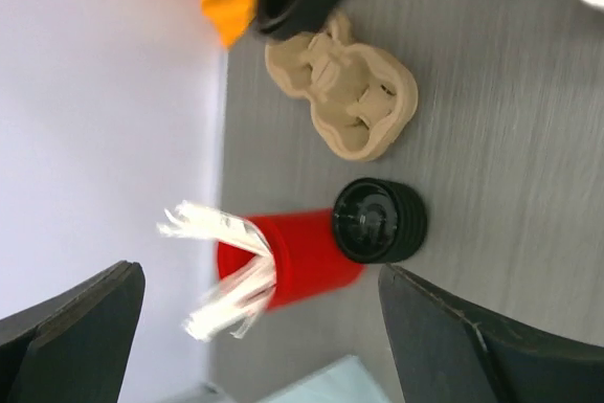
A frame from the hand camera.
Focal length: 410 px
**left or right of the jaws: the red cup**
right

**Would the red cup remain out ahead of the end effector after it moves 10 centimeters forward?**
Yes.

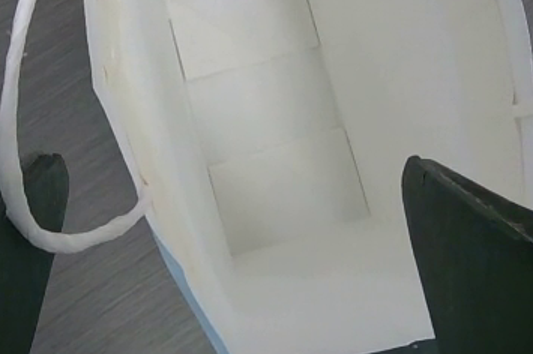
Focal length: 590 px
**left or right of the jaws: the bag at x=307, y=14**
right

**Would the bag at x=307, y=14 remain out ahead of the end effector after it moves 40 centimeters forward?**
No.

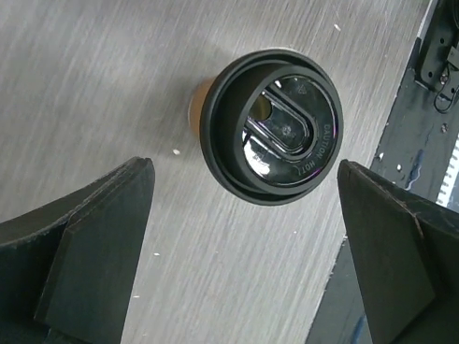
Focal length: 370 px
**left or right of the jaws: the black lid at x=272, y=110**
right

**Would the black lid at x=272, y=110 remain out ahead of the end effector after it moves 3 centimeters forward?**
Yes.

